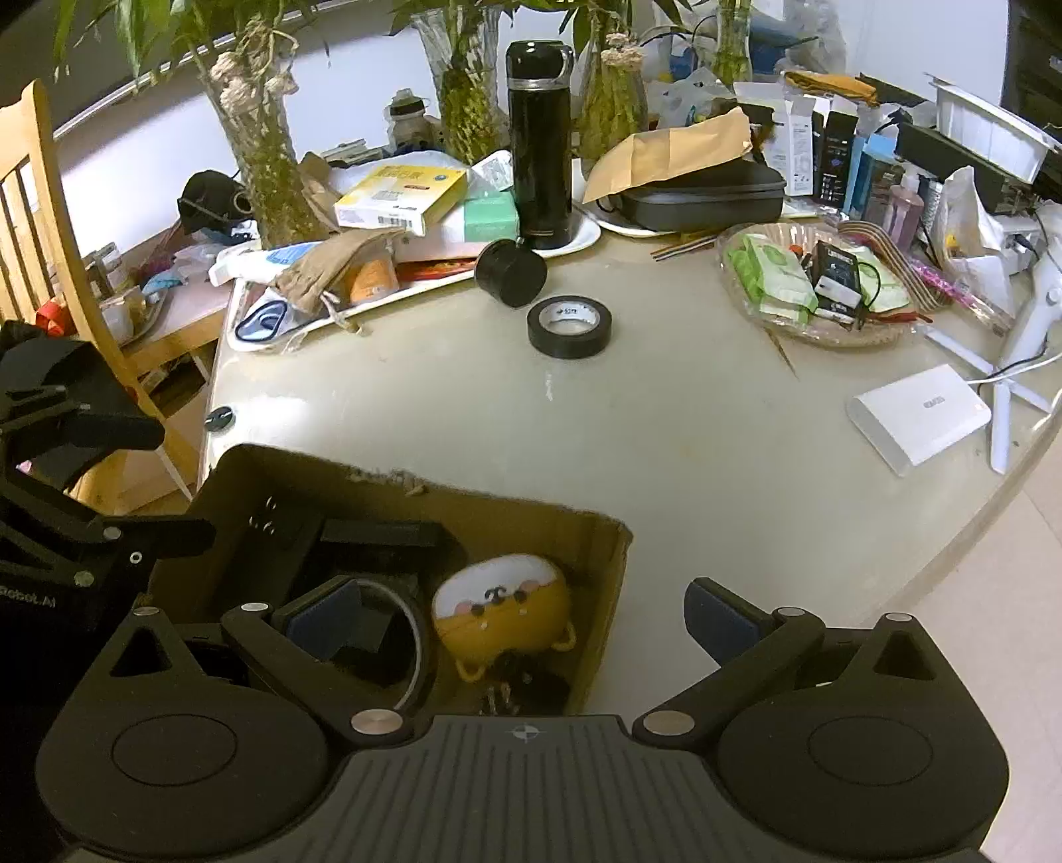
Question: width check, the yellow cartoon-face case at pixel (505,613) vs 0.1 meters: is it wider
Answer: No

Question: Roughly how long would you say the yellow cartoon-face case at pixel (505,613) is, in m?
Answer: Around 0.067 meters long.

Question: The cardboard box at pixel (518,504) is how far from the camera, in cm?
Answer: Somewhere near 23.0 centimeters.

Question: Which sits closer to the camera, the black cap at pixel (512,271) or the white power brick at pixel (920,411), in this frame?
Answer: The white power brick is nearer the lens.

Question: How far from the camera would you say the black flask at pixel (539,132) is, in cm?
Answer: Around 42.3 centimeters.

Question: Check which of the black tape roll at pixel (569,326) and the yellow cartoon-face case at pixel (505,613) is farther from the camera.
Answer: My answer is the black tape roll.

